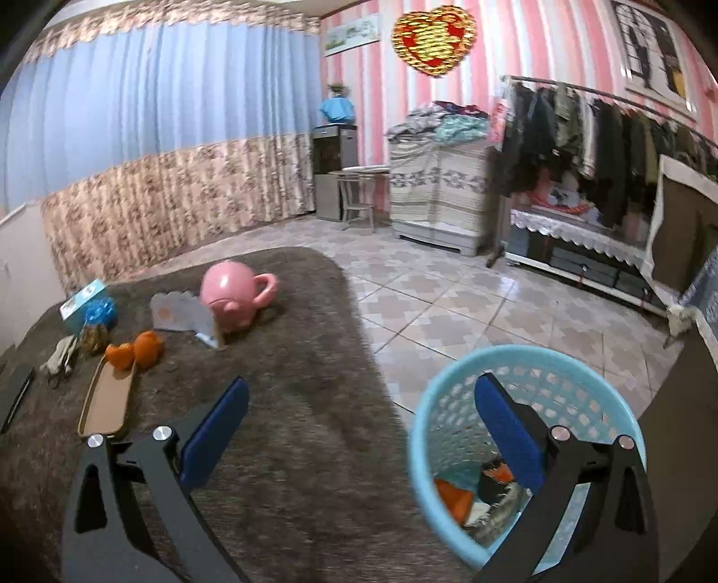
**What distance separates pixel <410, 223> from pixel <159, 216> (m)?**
About 2.16m

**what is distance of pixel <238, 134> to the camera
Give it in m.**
About 2.14m

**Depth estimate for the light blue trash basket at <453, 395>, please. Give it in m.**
About 0.26m

